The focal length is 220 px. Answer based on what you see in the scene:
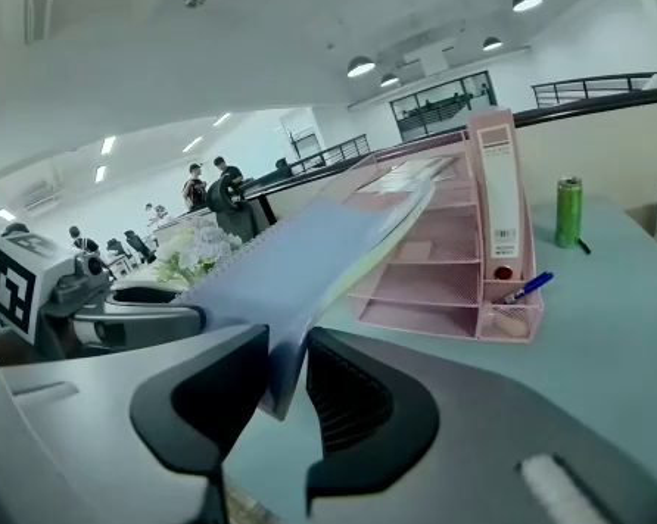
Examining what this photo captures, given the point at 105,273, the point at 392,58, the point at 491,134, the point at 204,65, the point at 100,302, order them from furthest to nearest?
the point at 392,58
the point at 204,65
the point at 491,134
the point at 105,273
the point at 100,302

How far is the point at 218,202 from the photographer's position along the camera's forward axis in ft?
2.98

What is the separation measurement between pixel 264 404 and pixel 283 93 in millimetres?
4479

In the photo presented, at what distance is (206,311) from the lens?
0.15m

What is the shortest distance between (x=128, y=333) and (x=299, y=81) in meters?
4.77

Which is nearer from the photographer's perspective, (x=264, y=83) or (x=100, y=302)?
(x=100, y=302)

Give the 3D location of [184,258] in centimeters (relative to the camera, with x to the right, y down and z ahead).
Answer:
(-27.6, 0.1, 37.9)

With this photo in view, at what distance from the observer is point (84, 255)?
5.18 inches

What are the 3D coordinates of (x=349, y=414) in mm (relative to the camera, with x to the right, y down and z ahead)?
(10, 60, 83)

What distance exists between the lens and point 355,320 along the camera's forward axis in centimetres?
49.0

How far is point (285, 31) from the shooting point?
7.744 feet

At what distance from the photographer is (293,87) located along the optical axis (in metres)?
3.35

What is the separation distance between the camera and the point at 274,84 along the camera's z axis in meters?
2.98

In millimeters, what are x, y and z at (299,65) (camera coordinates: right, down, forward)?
(-408, -3585, 3089)

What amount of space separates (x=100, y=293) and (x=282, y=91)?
4.37 meters

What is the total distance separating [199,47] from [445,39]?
560.4 cm

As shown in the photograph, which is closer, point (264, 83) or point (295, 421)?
point (295, 421)

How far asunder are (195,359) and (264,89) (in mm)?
4133

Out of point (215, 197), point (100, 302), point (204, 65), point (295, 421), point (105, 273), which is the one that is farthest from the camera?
point (204, 65)

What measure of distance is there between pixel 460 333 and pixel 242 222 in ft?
2.81

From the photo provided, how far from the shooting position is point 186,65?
1727 mm

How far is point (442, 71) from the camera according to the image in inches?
161.70

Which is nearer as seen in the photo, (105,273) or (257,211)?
(105,273)
